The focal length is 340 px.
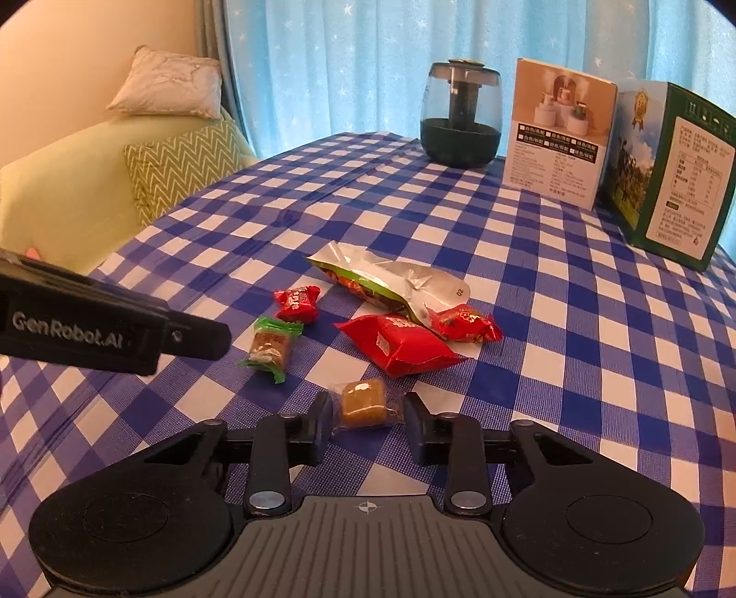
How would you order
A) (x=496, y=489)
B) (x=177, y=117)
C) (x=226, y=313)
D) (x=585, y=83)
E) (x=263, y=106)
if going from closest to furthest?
(x=496, y=489)
(x=226, y=313)
(x=585, y=83)
(x=177, y=117)
(x=263, y=106)

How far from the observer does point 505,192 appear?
39.0cm

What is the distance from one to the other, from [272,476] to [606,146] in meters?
0.475

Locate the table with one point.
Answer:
[575, 322]

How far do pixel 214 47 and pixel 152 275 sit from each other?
55.01 inches

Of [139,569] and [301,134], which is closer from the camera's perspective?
[139,569]

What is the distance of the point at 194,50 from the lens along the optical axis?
3.400 ft

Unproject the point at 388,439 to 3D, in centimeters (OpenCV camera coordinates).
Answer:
(1.1, 5.8, 15.8)

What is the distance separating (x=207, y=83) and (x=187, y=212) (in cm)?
103.0

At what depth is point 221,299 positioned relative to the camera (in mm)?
237

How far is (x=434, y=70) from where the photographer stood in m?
0.403

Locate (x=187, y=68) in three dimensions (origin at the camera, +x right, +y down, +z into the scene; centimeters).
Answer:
(-67.5, -94.4, 91.3)

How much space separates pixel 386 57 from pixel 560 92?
590 millimetres

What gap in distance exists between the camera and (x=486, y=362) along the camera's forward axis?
0.192 metres

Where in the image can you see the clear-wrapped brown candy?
(364, 403)

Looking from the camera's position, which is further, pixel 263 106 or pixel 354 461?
pixel 263 106

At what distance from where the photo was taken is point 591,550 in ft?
0.123

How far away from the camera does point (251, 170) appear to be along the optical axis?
458 mm

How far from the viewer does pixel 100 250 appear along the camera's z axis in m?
0.904
